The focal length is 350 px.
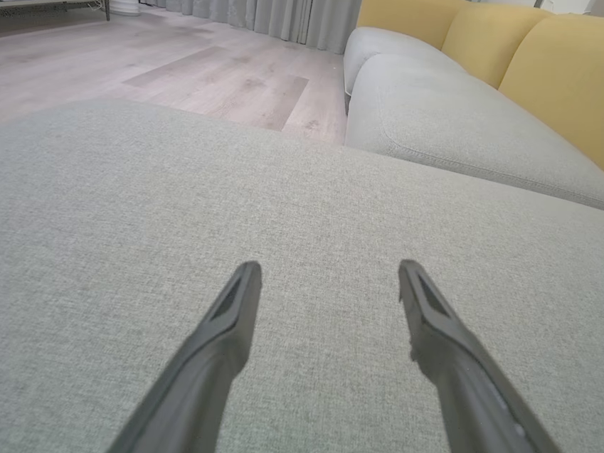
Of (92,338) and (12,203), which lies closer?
(92,338)

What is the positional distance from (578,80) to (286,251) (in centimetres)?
119.3

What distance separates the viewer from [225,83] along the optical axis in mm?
1843

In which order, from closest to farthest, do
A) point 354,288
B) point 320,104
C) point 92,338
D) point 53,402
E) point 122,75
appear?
1. point 53,402
2. point 92,338
3. point 354,288
4. point 122,75
5. point 320,104

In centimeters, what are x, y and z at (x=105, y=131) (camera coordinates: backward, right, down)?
(-35.6, -19.2, -9.3)

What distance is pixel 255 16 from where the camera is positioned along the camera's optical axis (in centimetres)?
338.1

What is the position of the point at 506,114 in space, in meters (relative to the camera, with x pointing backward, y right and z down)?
(-0.837, 0.509, -0.280)

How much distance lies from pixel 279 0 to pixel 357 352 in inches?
148.98

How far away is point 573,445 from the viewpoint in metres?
0.161

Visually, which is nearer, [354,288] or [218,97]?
[354,288]

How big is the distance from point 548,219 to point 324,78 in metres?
2.262

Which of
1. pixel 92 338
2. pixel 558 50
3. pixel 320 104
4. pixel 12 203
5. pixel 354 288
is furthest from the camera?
pixel 320 104

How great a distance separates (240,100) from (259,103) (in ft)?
0.291

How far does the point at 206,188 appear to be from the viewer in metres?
0.290

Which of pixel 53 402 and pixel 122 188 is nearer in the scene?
pixel 53 402

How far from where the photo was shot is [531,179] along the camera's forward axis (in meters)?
0.604

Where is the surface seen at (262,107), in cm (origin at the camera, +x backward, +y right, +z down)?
(-165.9, -18.3, -55.3)

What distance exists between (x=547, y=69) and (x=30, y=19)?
9.151ft

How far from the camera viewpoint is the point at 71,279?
0.650 feet

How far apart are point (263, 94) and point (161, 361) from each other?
1.806 metres

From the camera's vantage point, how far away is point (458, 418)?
0.213ft

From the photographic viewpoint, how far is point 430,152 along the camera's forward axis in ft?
1.998

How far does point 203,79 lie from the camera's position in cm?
184.0
